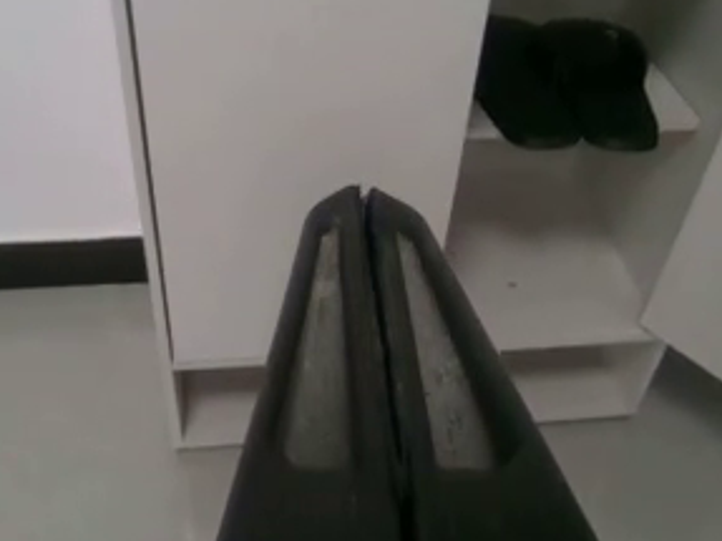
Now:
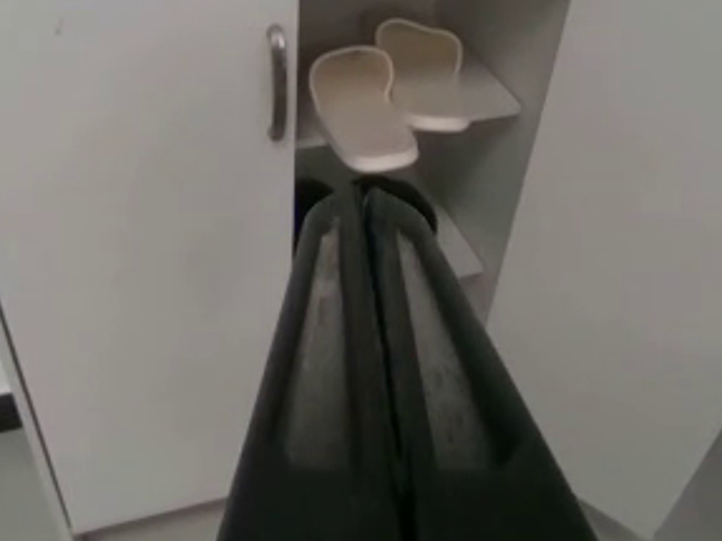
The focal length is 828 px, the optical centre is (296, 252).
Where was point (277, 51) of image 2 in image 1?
out of view
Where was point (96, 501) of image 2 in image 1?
[204, 337]
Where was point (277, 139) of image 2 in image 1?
out of view
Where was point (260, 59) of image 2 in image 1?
out of view
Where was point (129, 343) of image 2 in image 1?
[277, 104]
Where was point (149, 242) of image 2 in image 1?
out of view
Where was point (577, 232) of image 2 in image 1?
out of view
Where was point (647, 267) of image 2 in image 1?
out of view
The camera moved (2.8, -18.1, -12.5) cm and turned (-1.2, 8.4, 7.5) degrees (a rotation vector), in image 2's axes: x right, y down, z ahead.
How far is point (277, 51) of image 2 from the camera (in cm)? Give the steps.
Match in image 1: out of view, so can't triangulate
Depth by eye: about 53.5 cm
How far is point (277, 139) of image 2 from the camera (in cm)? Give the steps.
Match in image 1: out of view, so can't triangulate
Depth by eye: about 58.8 cm
